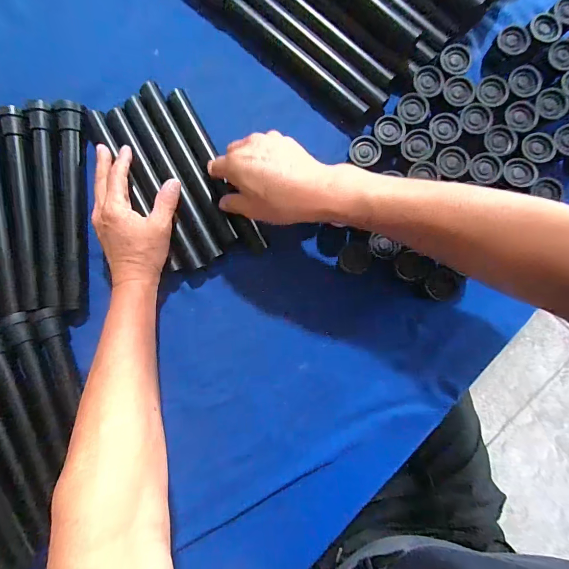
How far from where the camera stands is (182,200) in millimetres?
382

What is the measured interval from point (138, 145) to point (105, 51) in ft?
0.626

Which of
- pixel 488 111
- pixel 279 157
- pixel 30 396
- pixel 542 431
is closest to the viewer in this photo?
pixel 279 157

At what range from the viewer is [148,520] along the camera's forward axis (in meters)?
0.221

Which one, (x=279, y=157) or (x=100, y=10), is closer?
(x=279, y=157)

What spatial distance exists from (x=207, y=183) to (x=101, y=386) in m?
0.248

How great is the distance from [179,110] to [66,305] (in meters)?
0.268

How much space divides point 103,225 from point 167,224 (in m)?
0.065

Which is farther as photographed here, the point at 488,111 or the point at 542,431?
the point at 542,431

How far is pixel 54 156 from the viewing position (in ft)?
1.248

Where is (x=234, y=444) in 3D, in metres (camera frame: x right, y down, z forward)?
(-0.064, 0.197, 0.393)

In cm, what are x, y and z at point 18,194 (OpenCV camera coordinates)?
(-32.4, -10.8, 37.4)

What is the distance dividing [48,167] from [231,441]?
40.1 cm

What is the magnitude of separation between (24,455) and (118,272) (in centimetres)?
23.8

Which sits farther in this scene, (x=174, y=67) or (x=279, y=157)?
(x=174, y=67)

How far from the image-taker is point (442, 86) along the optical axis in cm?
39.7

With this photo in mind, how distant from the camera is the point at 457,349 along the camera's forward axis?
1.286ft

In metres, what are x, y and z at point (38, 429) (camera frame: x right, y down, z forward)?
(-0.281, 0.166, 0.345)

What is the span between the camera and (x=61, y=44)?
1.447 ft

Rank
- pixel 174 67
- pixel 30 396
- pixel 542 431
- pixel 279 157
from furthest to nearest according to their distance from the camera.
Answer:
pixel 542 431
pixel 174 67
pixel 30 396
pixel 279 157

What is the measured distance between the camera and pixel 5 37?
41.8 cm

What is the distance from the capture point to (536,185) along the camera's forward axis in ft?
1.285

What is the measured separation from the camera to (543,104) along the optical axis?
40.2 centimetres
